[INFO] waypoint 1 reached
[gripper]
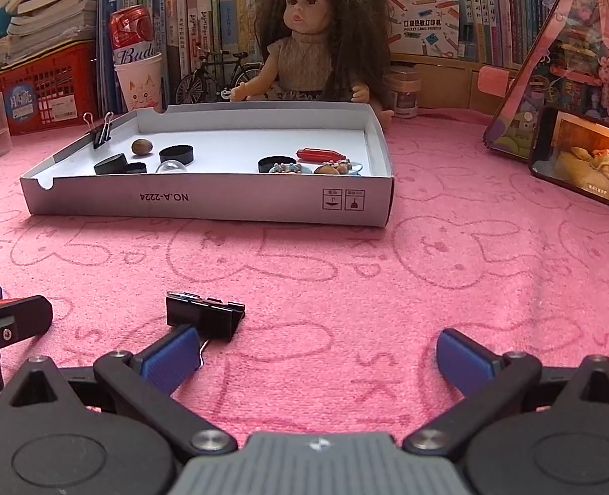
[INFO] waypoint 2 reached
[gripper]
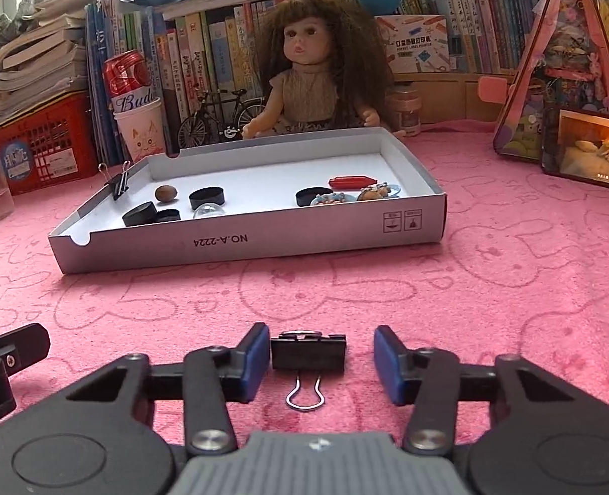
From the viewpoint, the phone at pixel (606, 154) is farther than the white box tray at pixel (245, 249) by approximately 0.051m.
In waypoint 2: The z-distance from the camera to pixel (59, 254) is 0.255m.
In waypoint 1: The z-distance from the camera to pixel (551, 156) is 0.321m.
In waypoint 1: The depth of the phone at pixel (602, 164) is 0.285m.
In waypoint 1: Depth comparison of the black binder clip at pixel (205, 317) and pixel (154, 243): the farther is pixel (154, 243).
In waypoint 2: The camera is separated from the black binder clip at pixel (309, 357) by 0.158m.
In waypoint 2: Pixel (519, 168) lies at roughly 0.374m from the camera.
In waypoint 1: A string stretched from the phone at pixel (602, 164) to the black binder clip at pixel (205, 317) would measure 0.385m.
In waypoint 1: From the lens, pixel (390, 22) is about 0.481m away.
